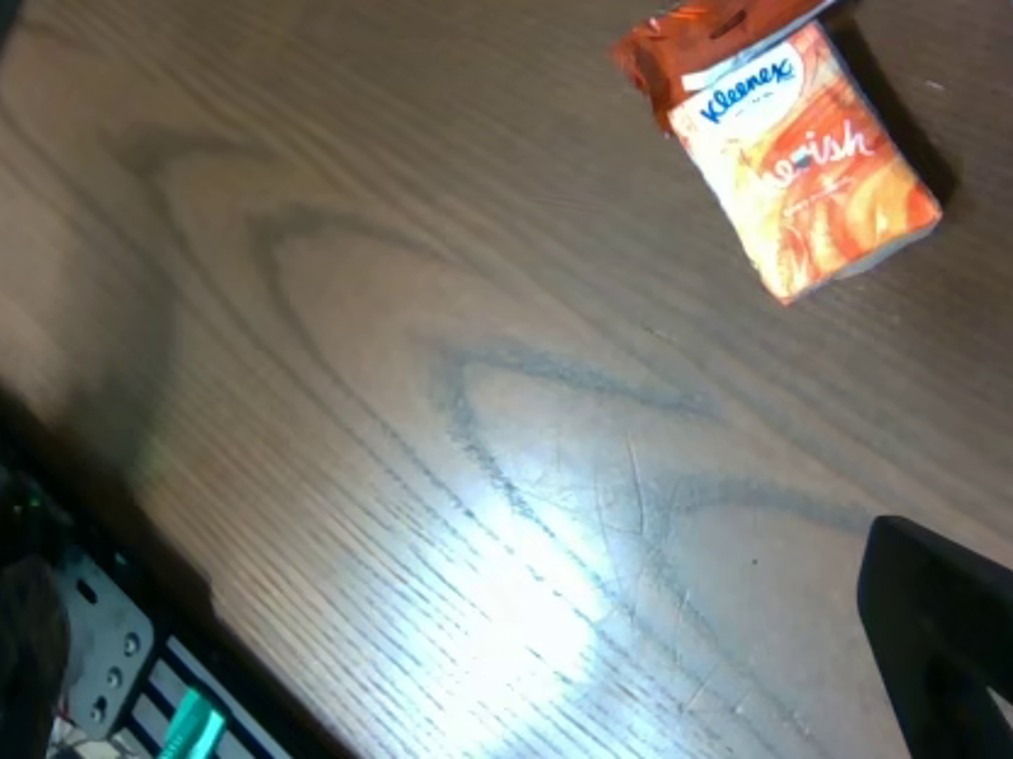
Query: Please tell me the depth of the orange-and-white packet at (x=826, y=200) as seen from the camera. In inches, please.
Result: 9.3 inches
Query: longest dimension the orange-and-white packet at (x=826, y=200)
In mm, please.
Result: 75 millimetres
